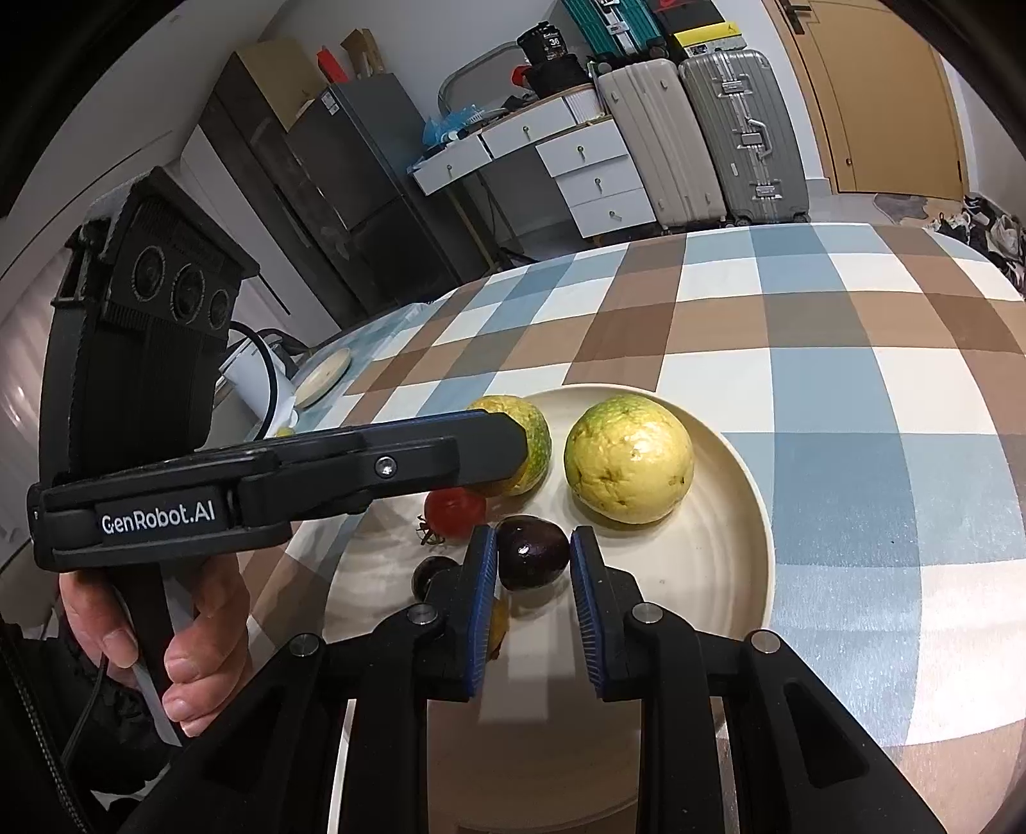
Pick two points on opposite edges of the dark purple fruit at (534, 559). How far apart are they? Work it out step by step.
True size ≈ 2.4 cm
Edge pixels: (531, 516), (536, 588)
Apparent size = √((536 − 531)² + (588 − 516)²) = 72 px
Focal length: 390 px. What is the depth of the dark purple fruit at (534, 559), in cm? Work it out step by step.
Depth = focal length × true size / apparent size = 390 × 2.4 / 72 = 13.0 cm
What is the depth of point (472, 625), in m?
0.079
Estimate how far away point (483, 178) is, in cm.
183.2
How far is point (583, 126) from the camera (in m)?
1.157
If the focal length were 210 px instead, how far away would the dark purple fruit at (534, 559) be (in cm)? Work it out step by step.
Depth = focal length × true size / apparent size = 210 × 2.4 / 72 = 7.0 cm
